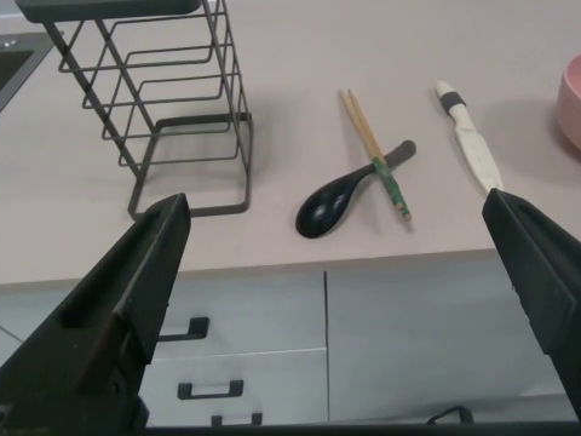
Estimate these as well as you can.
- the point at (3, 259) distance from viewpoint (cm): 35.3
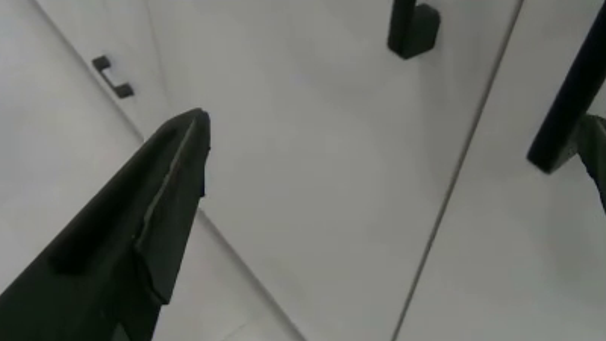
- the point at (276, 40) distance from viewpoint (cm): 30.0
